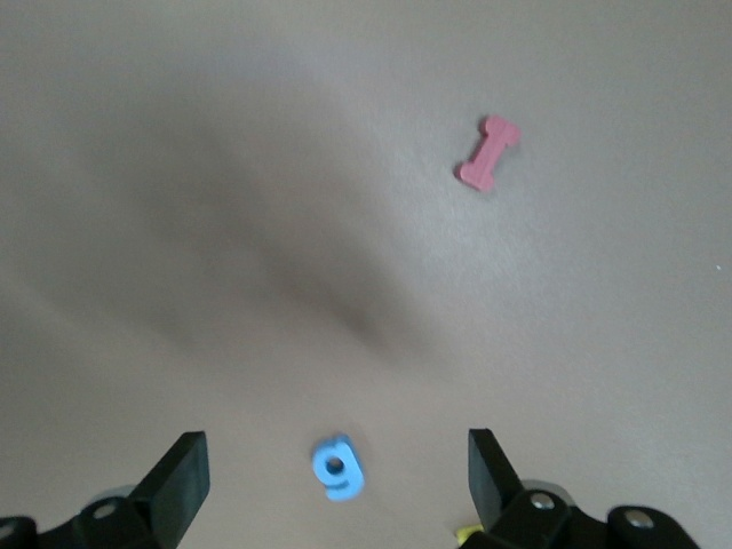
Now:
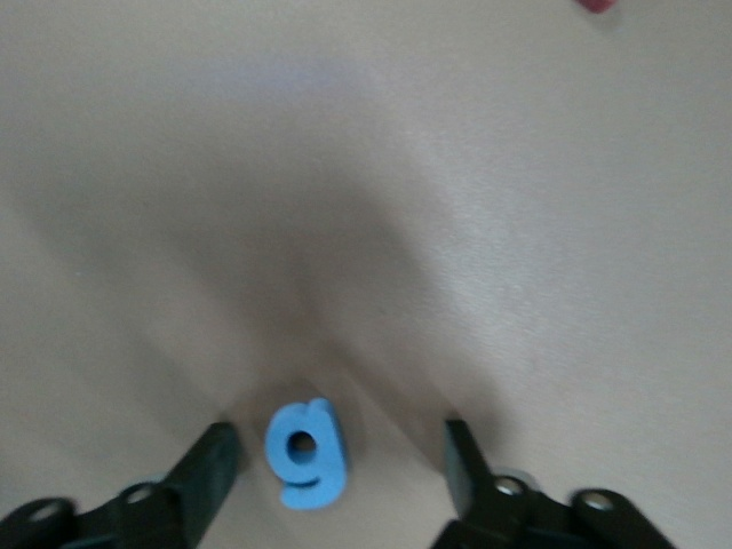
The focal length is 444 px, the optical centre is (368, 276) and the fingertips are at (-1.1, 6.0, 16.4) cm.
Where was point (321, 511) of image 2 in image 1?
[353, 498]
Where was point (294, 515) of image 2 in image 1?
[335, 504]
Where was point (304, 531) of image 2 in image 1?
[344, 511]
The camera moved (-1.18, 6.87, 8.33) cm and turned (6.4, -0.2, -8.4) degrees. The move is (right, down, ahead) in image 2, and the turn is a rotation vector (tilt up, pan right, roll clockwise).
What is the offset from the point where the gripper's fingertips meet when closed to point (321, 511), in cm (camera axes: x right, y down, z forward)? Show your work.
Same point in image 1: (353, 498)
Lens distortion: small
With the camera's turn undone = (353, 498) rotated by (-6.4, 0.2, 8.4) degrees = (315, 559)
Disparity in y = 559 − 511 = 48 px
Pixels from centre = 559 − 276 = 283 px
Depth = (focal length × move down − pixels from centre × move ahead) ÷ disparity = (444 × 6.87 − 283 × 8.33) ÷ 48 = (3050.28 − 2357.39) ÷ 48 = 692.89 ÷ 48 = 14.4 cm
Right of the camera = (x − centre x) × depth ÷ focal length = (321 − 368) × 14.4 ÷ 444 = -1.5 cm
Down from the camera = (y − centre y) × depth ÷ focal length = (511 − 276) × 14.4 ÷ 444 = 7.6 cm
From the fingertips = (right, down, depth) − fingertips = (-1.5, 7.6, 14.4) − (-1.1, 6.0, 16.4) = (-0.4, 1.6, -2.0) cm
Between the fingers? maybe
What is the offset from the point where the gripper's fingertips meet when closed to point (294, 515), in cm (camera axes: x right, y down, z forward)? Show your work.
Same point in image 1: (335, 504)
Lens distortion: small
With the camera's turn undone = (335, 504) rotated by (-6.4, 0.2, 8.4) degrees = (295, 563)
Disparity in y = 563 − 515 = 48 px
Pixels from centre = 563 − 276 = 287 px
Depth = (focal length × move down − pixels from centre × move ahead) ÷ disparity = (444 × 6.87 − 287 × 8.33) ÷ 48 = (3050.28 − 2390.71) ÷ 48 = 659.57 ÷ 48 = 13.7 cm
Right of the camera = (x − centre x) × depth ÷ focal length = (294 − 368) × 13.7 ÷ 444 = -2.3 cm
Down from the camera = (y − centre y) × depth ÷ focal length = (515 − 276) × 13.7 ÷ 444 = 7.4 cm
From the fingertips = (right, down, depth) − fingertips = (-2.3, 7.4, 13.7) − (-1.1, 6.0, 16.4) = (-1.2, 1.4, -2.7) cm
Between the fingers? maybe
